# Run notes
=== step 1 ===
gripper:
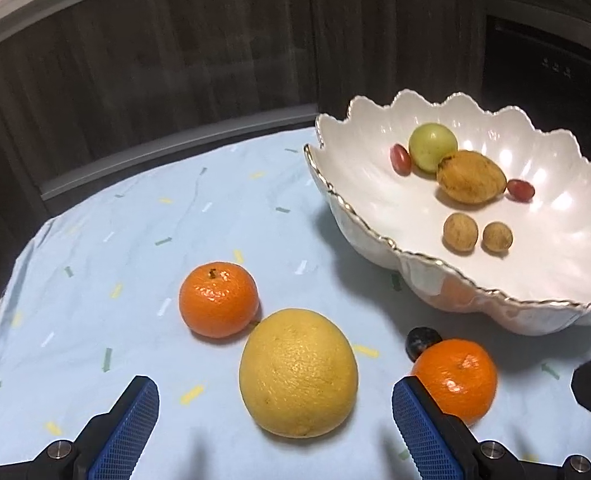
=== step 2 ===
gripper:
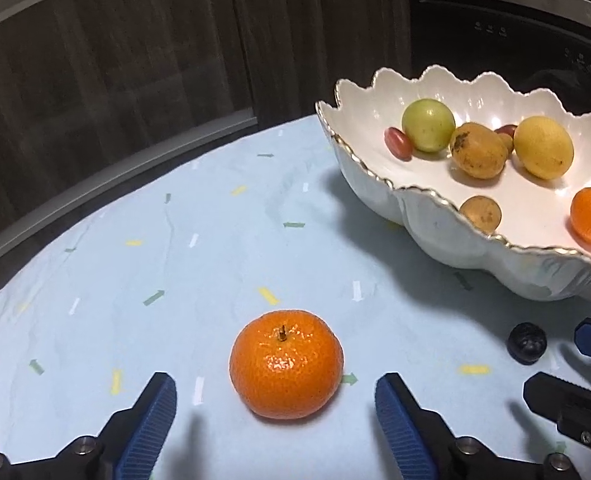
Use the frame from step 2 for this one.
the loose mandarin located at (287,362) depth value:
12.0 cm
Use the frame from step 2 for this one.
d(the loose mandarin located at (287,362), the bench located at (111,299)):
13.8 cm
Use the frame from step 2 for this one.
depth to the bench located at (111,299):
19.5 cm
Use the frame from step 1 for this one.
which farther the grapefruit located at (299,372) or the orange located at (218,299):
the orange
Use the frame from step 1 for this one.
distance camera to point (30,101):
44.6 cm
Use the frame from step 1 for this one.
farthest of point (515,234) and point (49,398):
point (515,234)
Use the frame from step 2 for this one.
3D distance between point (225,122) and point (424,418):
59.9 cm
